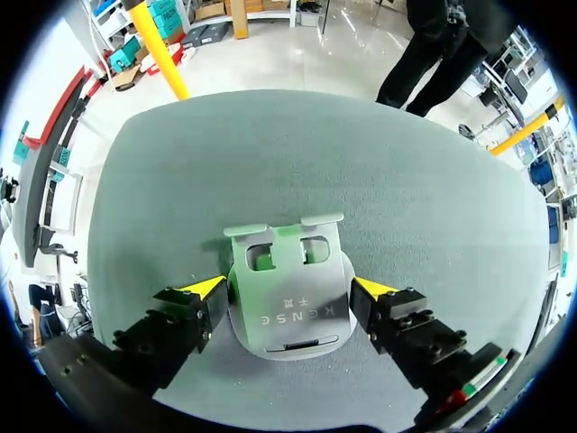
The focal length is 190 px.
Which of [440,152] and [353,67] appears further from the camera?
[353,67]

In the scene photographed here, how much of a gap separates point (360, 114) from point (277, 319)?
16.5cm

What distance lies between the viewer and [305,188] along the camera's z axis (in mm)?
125

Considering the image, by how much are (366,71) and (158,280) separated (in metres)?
1.704

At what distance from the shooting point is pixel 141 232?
4.49 inches

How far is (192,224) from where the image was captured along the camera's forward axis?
0.385 feet

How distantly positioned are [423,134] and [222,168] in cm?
18.3

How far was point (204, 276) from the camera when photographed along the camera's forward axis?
0.111 metres

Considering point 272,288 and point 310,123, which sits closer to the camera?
point 272,288

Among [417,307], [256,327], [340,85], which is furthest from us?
[340,85]

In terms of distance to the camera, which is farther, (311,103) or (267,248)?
(311,103)

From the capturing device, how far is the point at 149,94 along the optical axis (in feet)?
3.376

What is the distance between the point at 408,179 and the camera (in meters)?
0.130

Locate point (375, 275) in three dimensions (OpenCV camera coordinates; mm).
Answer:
(58, 43, 115)

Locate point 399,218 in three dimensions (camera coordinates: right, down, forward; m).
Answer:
(0.081, 0.005, 0.123)

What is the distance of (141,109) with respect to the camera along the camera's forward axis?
3.266ft

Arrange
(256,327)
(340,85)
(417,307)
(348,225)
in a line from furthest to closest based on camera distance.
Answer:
(340,85) → (348,225) → (256,327) → (417,307)

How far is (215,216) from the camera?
0.391ft

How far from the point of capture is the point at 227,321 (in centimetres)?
10.6

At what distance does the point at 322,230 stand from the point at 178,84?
0.534m

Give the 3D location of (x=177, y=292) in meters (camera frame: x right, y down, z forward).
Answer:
(-0.052, 0.037, 0.071)

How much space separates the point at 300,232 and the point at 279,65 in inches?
58.60

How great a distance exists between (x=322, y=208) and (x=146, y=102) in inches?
67.48
